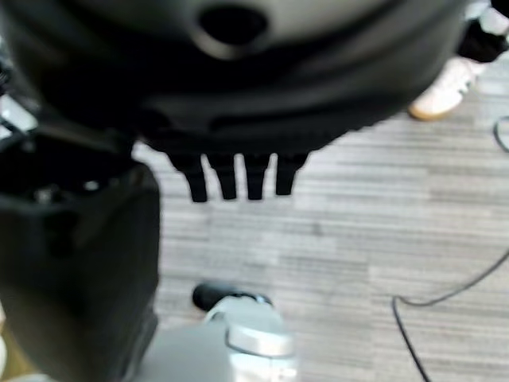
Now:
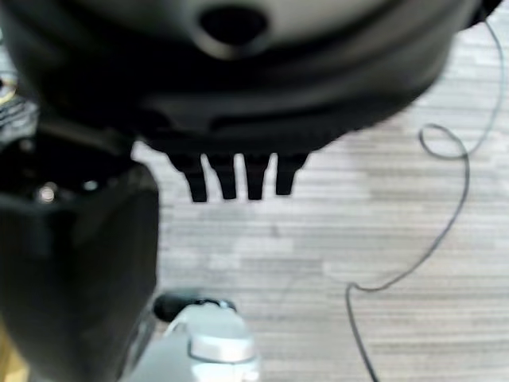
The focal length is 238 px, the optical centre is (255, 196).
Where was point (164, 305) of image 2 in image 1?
[202, 294]
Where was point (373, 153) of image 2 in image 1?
[435, 148]
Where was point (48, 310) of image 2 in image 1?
on the gripper
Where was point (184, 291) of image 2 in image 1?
[222, 283]
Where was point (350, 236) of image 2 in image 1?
[402, 240]
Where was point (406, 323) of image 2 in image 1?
[460, 340]
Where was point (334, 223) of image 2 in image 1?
[384, 224]
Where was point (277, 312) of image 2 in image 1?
[317, 314]
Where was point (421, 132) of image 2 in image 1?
[495, 125]
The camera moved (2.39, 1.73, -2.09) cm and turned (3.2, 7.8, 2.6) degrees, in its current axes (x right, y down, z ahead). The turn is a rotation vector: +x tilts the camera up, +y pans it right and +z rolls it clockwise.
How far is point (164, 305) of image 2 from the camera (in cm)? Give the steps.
In image 1: (202, 294)
Lens distortion: small
Without the rotation = (202, 294) rotated by (-3.2, -7.8, -2.6) degrees = (170, 318)
Shift in y = 318 - 305 = 13 px
Pixels from centre = 318 - 196 = 122 px
Depth = (focal length · move down - pixels from centre · move ahead) / shift = (238 · 1.73 - 122 · (-2.09)) / 13 = (411.74 - (-254.98)) / 13 = 666.72 / 13 = 51.3 cm
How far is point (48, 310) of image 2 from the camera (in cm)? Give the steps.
In image 1: it moves with the camera, so can't triangulate
Estimated depth ≈ 5.7 cm
